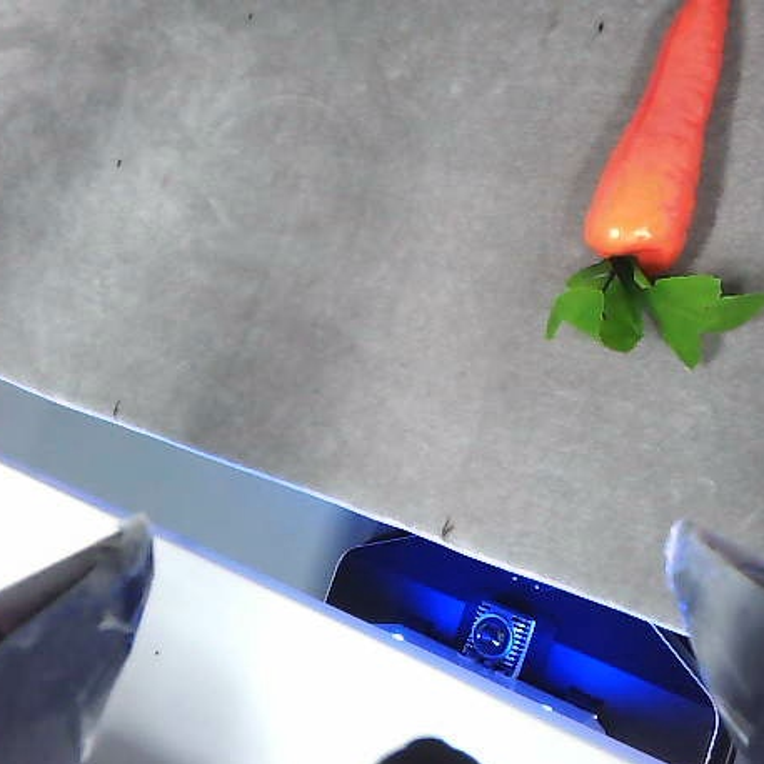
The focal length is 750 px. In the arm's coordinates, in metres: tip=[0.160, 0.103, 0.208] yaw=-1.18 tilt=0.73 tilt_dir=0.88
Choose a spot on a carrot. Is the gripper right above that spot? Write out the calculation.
Carrot: at (661, 135)
Spot straight below the gripper: (599, 575)
Offset right in the image ≈ 0.039 m
Offset up in the image ≈ 0.174 m
Image right, in the arm's axes = (cos(yaw), sin(yaw)) = (cos(-1.18), sin(-1.18)) = (0.381, -0.925)
Image up, in the arm's axes = (-sin(yaw), cos(yaw)) = (0.925, 0.381)
Move = offset right × image right + offset up × image up = 0.039 × (0.381, -0.925) + 0.174 × (0.925, 0.381) = (0.176, 0.030) m
New position = tip + move = (0.160, 0.103) + (0.176, 0.030) = (0.336, 0.133) m
Length of the move = √(0.176² + 0.030²) = 0.179 m
Lined up (within 0.02 m)? 0.179 ≥ 0.02, so no
